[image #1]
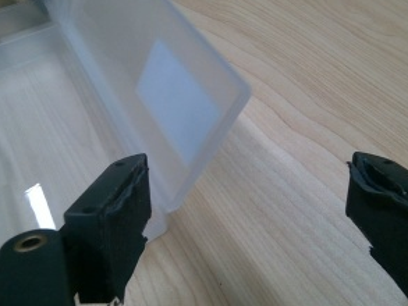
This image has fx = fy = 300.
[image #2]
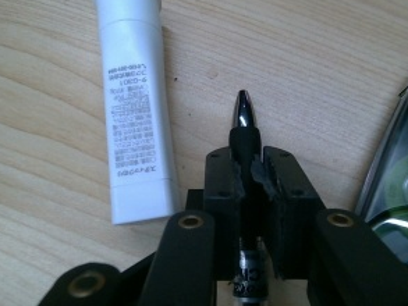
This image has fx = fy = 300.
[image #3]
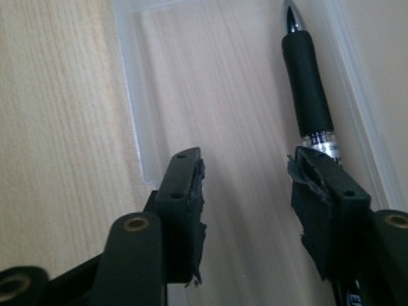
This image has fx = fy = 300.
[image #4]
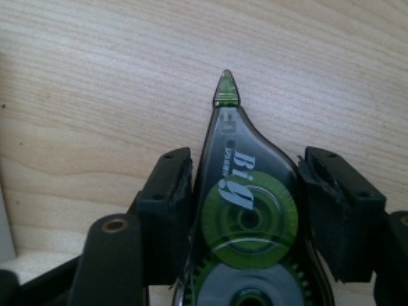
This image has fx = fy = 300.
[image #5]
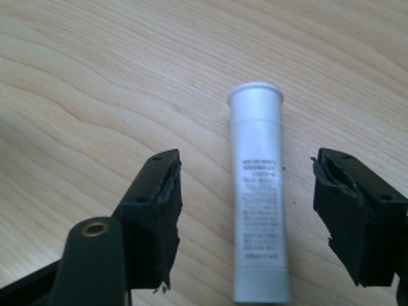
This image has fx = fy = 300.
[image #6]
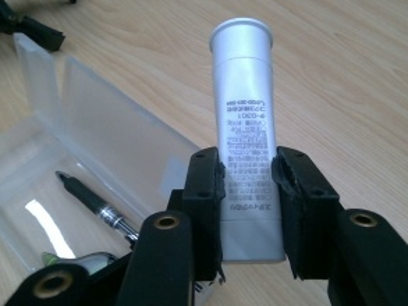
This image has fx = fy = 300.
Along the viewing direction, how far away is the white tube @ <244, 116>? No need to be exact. 10 cm.
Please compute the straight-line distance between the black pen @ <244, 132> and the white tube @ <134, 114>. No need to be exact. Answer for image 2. 4 cm.
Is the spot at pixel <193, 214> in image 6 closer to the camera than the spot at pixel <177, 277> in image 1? Yes.
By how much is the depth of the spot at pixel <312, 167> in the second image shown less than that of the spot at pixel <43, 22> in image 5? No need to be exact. 8 cm.
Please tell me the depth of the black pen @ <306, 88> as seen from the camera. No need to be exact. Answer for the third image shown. 11 cm.
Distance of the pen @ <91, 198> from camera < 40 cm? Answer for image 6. Yes.
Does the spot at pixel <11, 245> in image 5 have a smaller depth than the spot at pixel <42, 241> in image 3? No.
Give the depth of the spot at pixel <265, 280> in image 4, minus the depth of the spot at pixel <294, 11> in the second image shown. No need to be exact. -5 cm.
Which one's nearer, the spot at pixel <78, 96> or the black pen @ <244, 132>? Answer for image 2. The black pen @ <244, 132>.
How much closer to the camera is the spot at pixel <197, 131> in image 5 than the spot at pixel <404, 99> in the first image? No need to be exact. 4 cm.
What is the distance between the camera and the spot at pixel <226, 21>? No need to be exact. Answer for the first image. 24 cm.
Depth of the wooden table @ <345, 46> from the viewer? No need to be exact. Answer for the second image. 13 cm.
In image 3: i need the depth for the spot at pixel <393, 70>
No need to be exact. 11 cm.
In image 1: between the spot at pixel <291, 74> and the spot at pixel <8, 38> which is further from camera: The spot at pixel <8, 38>.
